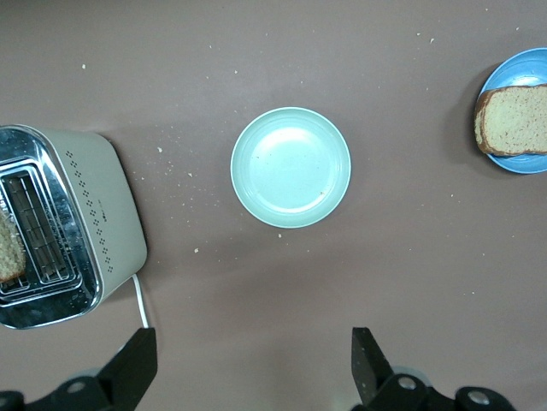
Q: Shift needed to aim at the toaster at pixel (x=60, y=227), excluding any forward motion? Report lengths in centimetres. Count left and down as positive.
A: (+25.1, -2.0)
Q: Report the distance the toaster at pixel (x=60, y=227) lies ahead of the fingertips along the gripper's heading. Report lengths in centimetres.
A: 23.4
